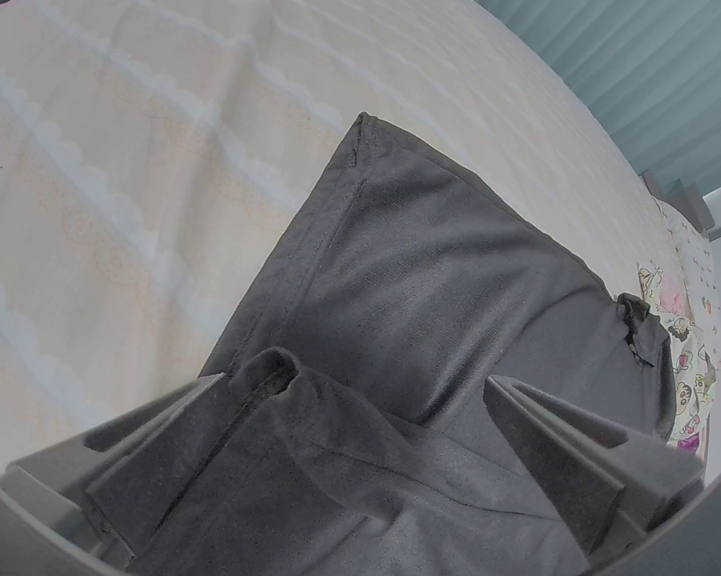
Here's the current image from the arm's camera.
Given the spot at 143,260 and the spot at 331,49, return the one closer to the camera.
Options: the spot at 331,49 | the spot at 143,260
the spot at 143,260
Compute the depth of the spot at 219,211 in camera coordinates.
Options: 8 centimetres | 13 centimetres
13 centimetres
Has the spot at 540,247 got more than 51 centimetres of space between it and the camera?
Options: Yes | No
No
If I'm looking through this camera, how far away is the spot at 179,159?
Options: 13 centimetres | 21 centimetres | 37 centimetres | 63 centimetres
13 centimetres
